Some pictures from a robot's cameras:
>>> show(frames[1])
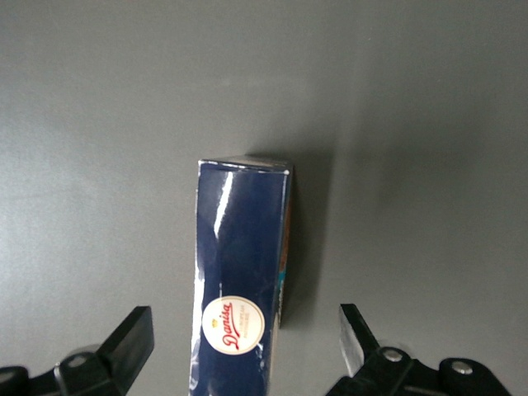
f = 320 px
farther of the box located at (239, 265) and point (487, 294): Point (487, 294).
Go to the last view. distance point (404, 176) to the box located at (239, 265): 17.6 centimetres.
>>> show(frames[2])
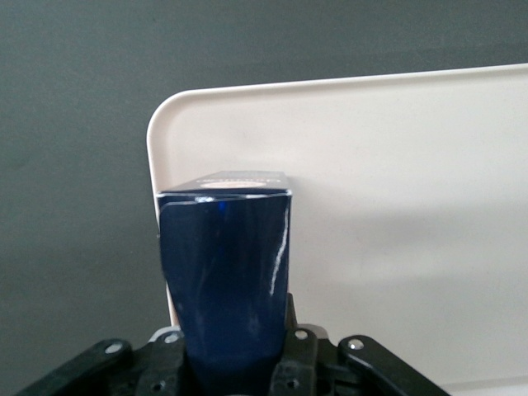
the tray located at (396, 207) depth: 24.2 centimetres.
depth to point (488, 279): 25.4 centimetres.
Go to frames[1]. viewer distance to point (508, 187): 25.3 centimetres.
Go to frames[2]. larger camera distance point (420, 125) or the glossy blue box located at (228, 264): Point (420, 125).
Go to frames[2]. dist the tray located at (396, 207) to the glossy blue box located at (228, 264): 18.7 centimetres.
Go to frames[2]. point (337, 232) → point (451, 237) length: 9.0 centimetres.
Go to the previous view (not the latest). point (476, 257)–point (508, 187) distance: 6.2 centimetres.
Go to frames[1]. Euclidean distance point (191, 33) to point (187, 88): 4.1 centimetres.
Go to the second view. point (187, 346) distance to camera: 10.0 centimetres.
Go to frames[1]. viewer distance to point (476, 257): 26.5 centimetres.
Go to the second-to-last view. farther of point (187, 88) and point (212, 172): Point (187, 88).
